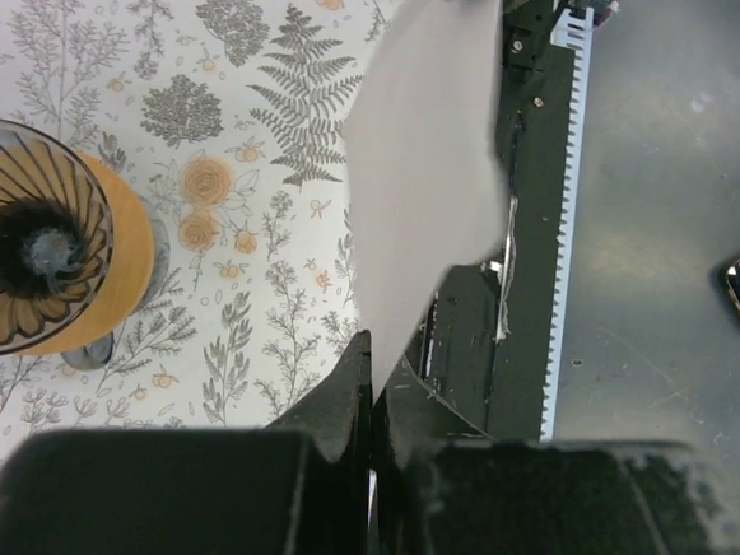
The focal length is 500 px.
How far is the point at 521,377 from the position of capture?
446 mm

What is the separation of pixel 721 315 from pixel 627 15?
0.318 metres

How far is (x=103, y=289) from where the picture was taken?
27.9cm

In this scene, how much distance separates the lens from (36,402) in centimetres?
37.2

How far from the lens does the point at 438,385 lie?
1.423 ft

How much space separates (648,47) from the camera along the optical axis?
0.497 m

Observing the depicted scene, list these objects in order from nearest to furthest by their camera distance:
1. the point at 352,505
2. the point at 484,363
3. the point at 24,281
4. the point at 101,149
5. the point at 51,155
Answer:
the point at 352,505, the point at 51,155, the point at 24,281, the point at 101,149, the point at 484,363

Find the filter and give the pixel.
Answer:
(423,163)

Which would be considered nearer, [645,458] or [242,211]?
[645,458]

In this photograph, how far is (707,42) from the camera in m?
0.512

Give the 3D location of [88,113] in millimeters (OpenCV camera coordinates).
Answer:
(-219, -128, 390)

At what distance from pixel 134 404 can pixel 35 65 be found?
0.271m

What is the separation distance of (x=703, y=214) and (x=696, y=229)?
1.9 centimetres

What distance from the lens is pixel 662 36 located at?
501mm

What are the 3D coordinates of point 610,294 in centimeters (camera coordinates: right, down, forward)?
(23.1, 1.7, 47.1)

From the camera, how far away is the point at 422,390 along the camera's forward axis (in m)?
0.096

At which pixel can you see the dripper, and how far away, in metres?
[31, 255], 0.298 metres

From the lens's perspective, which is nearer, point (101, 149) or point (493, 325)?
point (101, 149)

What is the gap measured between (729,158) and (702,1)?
0.168m
